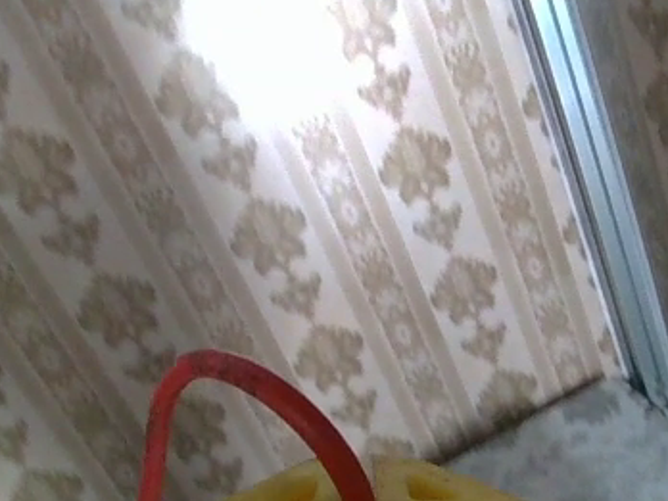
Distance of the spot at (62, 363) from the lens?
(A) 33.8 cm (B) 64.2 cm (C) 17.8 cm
B
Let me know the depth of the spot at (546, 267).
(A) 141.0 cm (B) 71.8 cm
B
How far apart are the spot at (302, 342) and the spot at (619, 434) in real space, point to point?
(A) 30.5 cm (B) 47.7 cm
A
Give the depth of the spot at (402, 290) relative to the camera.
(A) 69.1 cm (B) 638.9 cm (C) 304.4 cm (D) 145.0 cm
A
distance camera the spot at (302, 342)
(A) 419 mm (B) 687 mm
B
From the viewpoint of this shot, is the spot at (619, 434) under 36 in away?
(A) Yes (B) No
A
